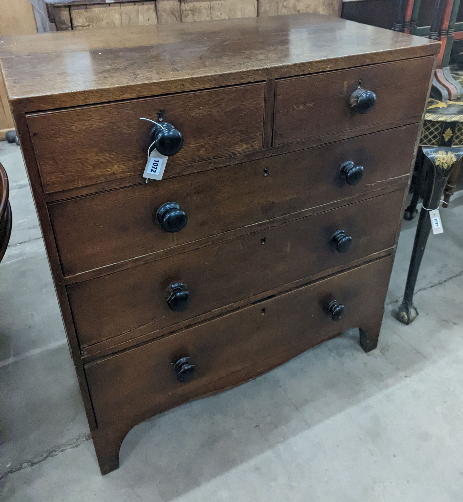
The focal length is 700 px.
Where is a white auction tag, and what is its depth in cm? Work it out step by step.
Position in the image: (155, 165)
Opposite edges: (147, 182), (159, 153)
Apparent span = √((159 - 147)² + (182 - 153)²) = 31 px
True span ≈ 5.4 cm
Depth = focal length · true span / apparent span = 700 · 5.4 / 31 = 121.9 cm
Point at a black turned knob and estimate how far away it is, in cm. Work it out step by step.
Position in the image: (166, 138)
Opposite edges: (154, 124), (178, 151)
Apparent span = √((178 - 154)² + (151 - 124)²) = 36 px
True span ≈ 5.9 cm
Depth = focal length · true span / apparent span = 700 · 5.9 / 36 = 114.7 cm
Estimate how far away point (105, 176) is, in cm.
117.3
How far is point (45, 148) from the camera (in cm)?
111.0
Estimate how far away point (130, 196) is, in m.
1.219
